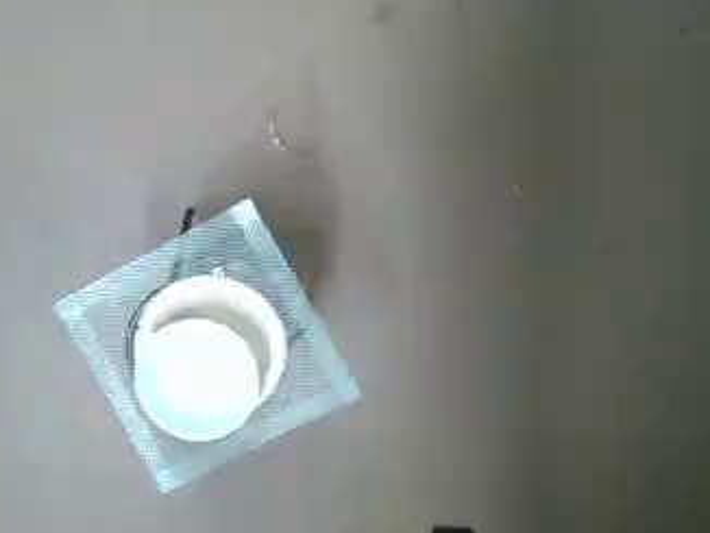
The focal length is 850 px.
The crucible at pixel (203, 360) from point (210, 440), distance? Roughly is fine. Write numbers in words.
fifty-six millimetres
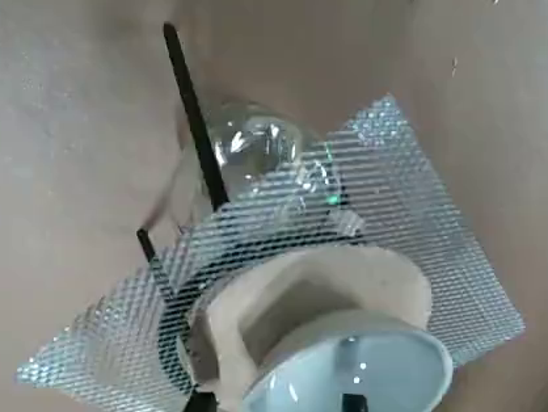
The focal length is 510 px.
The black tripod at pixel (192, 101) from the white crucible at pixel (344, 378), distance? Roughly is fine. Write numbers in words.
one hundred twenty millimetres
